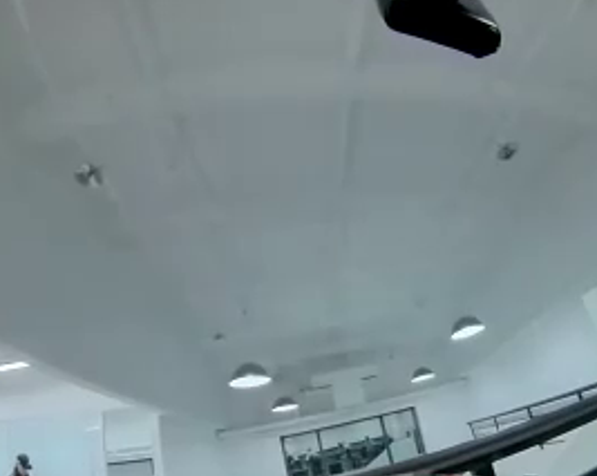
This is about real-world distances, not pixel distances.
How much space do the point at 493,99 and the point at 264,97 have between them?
1.869m

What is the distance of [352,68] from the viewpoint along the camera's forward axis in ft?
8.121

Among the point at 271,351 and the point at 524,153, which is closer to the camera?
the point at 524,153

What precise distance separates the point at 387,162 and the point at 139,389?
3.936 metres

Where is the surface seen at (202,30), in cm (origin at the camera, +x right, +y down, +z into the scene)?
(-69.9, -134.4, 224.9)

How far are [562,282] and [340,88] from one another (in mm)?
3363

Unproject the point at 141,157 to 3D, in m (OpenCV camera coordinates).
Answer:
(-1.328, -0.682, 3.025)

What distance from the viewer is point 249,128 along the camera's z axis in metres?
2.908

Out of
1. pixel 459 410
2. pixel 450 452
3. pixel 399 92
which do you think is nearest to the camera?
pixel 450 452

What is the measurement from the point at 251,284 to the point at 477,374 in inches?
195.73

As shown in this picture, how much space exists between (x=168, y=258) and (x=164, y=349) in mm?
1596

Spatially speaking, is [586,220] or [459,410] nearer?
[586,220]

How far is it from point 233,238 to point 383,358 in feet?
15.256

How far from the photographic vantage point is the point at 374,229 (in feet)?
12.827

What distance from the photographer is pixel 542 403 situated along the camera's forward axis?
379.9cm

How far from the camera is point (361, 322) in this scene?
5547 mm

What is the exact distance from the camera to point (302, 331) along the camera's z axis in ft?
18.270

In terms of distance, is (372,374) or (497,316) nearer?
(497,316)

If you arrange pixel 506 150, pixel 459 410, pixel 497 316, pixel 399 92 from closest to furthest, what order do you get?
pixel 506 150 → pixel 399 92 → pixel 497 316 → pixel 459 410

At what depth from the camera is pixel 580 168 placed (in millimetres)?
2877

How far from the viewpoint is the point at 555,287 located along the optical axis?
11.011 feet

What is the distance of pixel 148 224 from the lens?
11.901 feet

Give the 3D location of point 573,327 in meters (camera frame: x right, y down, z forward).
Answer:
(3.708, 1.154, 3.468)
